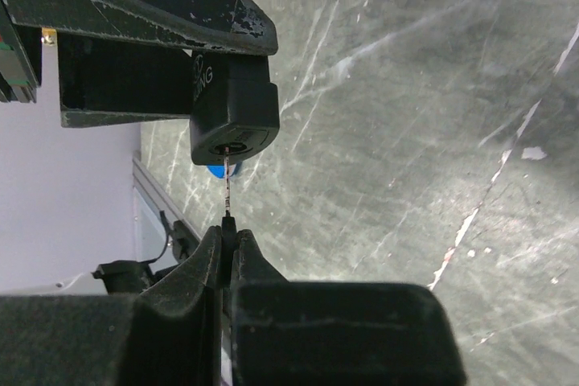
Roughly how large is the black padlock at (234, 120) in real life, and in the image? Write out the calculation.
Actual size ≈ 4.3 cm
Edges: (234, 55), (234, 163)
Size in the image = 163 - 55 = 108 px
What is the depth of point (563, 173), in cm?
15.2
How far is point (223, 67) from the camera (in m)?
0.121
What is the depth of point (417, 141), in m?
0.203
